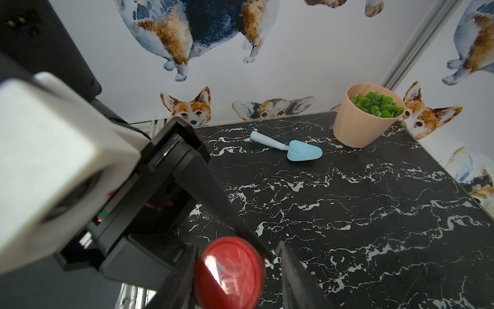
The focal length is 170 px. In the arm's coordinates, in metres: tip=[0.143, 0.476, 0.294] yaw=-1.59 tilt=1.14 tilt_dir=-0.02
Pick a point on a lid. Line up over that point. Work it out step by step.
Lid: at (229, 276)
Spot straight below the gripper: (241, 255)
Error right in the picture ≈ -0.006 m
Error up in the picture ≈ -0.011 m
Picture right, in the arm's axes = (cos(yaw), sin(yaw)) = (cos(-1.59), sin(-1.59)) = (-0.019, -1.000)
Picture up, in the arm's axes = (-sin(yaw), cos(yaw)) = (1.000, -0.019)
Move = error right · picture right + error up · picture up = -0.006 · (-0.019, -1.000) + (-0.011) · (1.000, -0.019) = (-0.011, 0.006) m
Goal = tip + move = (0.143, 0.476) + (-0.011, 0.006) = (0.132, 0.482) m
Length of the move = √((-0.011)² + 0.006²) = 0.013 m
Lined up to begin with (within 0.02 m)? 0.013 < 0.02, so yes
